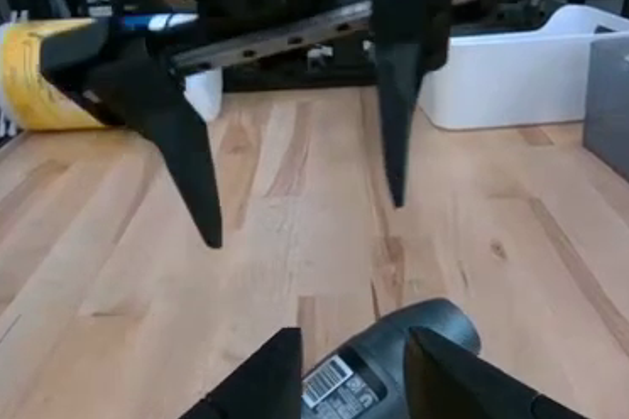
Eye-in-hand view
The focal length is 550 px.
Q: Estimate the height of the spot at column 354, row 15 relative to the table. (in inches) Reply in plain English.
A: Measured up from the table, the spot at column 354, row 15 is at 6.2 inches.
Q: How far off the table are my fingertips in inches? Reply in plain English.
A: To bring its tips level with the table, the hand must descend 4.8 inches.
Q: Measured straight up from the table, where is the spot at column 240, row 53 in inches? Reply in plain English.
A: The spot at column 240, row 53 is 5.7 inches above the table.
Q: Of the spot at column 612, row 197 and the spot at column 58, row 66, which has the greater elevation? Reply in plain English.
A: Of the spot at column 612, row 197 and the spot at column 58, row 66, the spot at column 58, row 66 is higher.
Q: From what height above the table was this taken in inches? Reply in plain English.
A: The camera is 7.8 inches above the table.
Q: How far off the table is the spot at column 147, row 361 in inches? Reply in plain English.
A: The spot at column 147, row 361 is 0.0 inches above the table.
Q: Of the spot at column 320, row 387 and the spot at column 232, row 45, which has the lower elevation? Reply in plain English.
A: The one that's lower is the spot at column 320, row 387.
